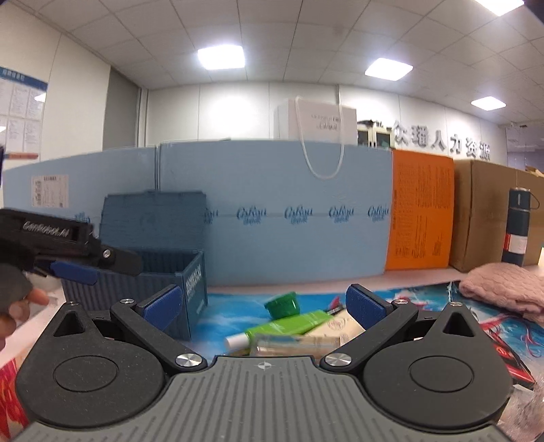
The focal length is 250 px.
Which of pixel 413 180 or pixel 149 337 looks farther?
pixel 413 180

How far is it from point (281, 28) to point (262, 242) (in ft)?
8.921

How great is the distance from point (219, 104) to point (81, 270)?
13.523ft

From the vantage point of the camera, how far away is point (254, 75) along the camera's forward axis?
11.440ft

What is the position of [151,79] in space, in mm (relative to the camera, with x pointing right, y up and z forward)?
(-1765, 2314, 3251)

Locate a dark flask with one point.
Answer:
(518, 227)

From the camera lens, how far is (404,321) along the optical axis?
0.071m

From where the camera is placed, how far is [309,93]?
12.243ft

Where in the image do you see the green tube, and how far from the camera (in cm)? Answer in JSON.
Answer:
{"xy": [288, 326], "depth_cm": 29.1}

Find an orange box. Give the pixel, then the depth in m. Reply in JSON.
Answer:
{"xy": [421, 210], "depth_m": 0.511}

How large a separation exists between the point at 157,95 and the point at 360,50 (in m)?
3.301

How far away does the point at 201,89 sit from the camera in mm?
3727

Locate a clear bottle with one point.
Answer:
(292, 343)

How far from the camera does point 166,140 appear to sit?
385.2 cm

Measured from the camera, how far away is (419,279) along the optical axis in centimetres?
46.5

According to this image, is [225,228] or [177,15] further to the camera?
[177,15]

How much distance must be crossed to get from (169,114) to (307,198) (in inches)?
162.81

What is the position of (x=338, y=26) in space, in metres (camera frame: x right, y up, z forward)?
(0.791, 2.097, 1.967)

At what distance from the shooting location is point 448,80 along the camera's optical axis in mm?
2586

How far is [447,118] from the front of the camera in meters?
3.662

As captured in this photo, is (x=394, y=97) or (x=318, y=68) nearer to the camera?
(x=318, y=68)
